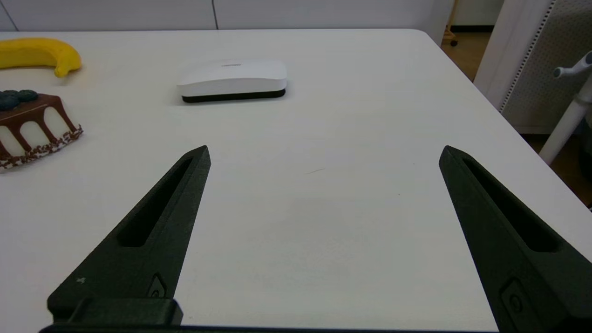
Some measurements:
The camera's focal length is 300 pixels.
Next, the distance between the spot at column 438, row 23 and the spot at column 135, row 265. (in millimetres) Close to 697 millimetres.
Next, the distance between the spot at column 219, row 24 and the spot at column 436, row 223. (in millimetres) Close to 557 millimetres.
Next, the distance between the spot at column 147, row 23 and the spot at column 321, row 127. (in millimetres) Close to 475 millimetres.
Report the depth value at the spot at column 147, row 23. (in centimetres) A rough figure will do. The depth is 61 centimetres.
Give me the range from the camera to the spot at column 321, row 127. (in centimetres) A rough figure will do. Depth: 37 centimetres.
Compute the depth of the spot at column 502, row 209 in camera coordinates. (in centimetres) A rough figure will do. That's 10 centimetres.
